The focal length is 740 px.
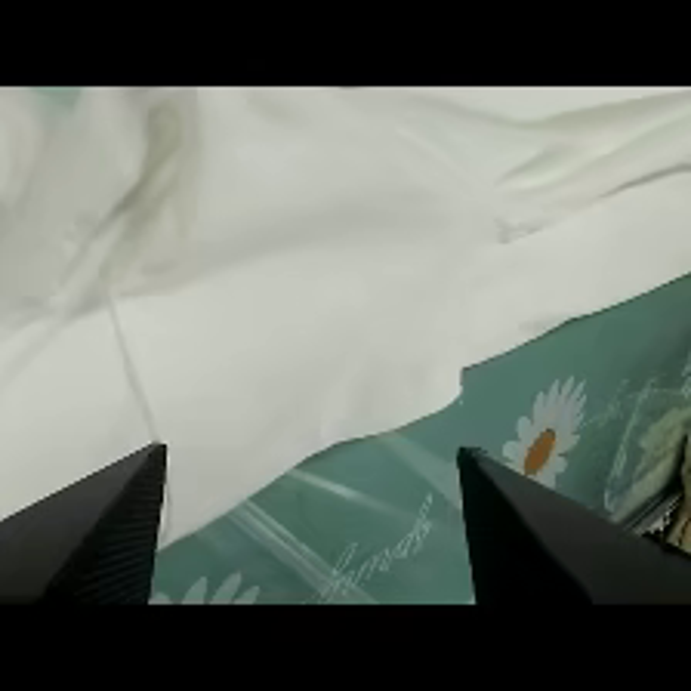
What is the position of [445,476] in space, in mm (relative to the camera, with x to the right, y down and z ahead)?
(74, 72, 444)

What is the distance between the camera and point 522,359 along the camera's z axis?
0.454 meters

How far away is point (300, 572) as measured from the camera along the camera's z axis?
37.5 centimetres

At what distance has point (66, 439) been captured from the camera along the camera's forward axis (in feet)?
0.807

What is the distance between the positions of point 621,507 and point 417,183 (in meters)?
0.528

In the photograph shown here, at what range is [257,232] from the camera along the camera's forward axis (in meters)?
0.266

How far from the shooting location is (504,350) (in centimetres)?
43.3

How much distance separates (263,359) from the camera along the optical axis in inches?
11.63

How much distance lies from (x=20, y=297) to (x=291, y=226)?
103 mm

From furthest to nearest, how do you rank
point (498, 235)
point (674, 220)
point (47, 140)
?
point (674, 220)
point (498, 235)
point (47, 140)

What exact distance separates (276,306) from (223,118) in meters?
0.078

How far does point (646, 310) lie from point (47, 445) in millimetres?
467

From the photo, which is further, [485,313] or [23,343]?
[485,313]

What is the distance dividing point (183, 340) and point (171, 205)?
50mm

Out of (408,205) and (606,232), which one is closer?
(408,205)

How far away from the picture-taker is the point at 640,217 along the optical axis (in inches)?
19.12

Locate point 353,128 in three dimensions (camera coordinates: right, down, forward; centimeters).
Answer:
(1.2, -8.5, 27.6)

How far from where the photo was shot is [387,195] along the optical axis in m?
0.305

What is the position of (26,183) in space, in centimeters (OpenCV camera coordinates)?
(-8.1, -4.7, 20.2)

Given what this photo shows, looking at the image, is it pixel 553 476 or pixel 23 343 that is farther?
pixel 553 476

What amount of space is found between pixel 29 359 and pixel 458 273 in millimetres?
215

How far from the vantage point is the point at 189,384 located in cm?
27.4

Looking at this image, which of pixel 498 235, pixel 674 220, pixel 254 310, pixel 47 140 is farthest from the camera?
pixel 674 220
